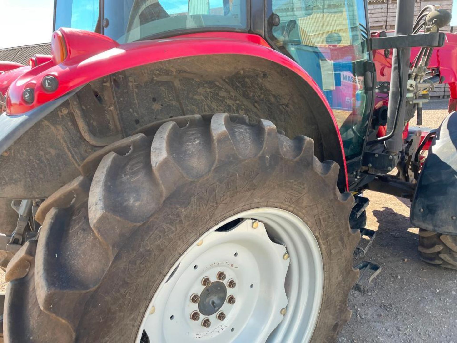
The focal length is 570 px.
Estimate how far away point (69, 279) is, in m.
1.88
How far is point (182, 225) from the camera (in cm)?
208.5
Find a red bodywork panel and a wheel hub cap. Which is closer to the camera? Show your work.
Red bodywork panel: pixel (139, 53), depth ≈ 207.9 cm
Wheel hub cap: pixel (212, 298), depth ≈ 247.8 cm
Depths: 207.9 < 247.8
Closer to the camera: red bodywork panel
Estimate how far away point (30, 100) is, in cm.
200.2
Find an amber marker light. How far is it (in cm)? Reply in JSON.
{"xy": [58, 47], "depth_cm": 213.5}
